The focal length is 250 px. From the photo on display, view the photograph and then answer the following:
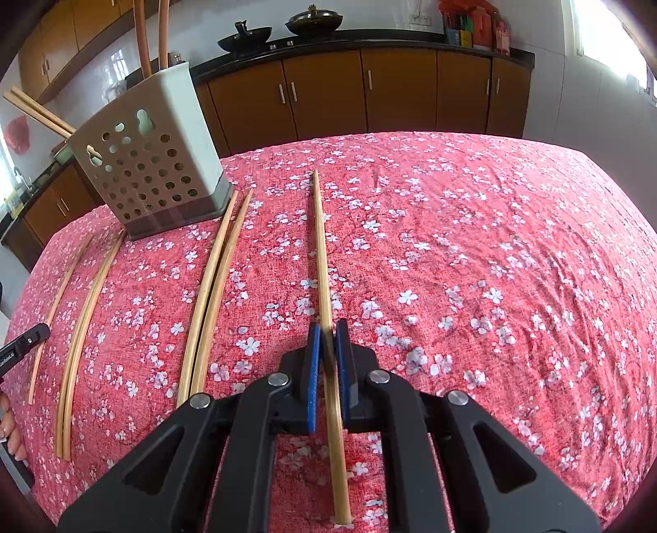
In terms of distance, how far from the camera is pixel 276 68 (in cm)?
90.8

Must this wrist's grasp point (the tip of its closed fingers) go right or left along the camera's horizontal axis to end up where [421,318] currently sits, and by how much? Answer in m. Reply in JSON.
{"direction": "right", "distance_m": 0.049}

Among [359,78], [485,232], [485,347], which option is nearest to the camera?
[485,347]

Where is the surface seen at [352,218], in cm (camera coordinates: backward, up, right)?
(-18.9, 3.6, 1.8)

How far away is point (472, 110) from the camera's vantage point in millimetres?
1115

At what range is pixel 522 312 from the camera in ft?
0.386

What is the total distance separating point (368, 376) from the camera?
0.078m

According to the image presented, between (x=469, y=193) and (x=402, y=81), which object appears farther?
(x=402, y=81)

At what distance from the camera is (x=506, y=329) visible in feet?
0.371

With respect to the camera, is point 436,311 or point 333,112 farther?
point 333,112

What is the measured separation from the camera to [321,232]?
0.583ft

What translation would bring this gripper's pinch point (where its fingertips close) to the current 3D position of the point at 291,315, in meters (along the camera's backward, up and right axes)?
(-0.012, 0.008, -0.022)

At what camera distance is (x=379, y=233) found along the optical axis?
6.92 inches

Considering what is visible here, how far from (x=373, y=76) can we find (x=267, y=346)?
1.333 metres

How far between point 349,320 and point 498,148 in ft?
1.043

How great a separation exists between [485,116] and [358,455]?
175.2 cm

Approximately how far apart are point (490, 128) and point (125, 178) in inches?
70.81

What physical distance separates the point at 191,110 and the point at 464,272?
0.238 m

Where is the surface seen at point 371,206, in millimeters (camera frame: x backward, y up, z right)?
(-197, 48, 35)

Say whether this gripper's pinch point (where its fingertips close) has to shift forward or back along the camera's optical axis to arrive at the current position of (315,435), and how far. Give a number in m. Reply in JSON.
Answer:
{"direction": "back", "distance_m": 0.032}

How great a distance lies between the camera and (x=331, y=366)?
0.115 metres

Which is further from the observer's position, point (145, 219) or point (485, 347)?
point (145, 219)

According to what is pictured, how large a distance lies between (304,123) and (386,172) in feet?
3.781

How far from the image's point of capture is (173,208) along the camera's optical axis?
203 mm

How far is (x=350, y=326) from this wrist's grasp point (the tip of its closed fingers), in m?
0.012

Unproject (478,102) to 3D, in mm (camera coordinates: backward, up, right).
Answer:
(-1069, 975, 894)

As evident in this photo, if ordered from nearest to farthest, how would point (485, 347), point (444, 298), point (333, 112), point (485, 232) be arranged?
point (485, 347), point (444, 298), point (485, 232), point (333, 112)
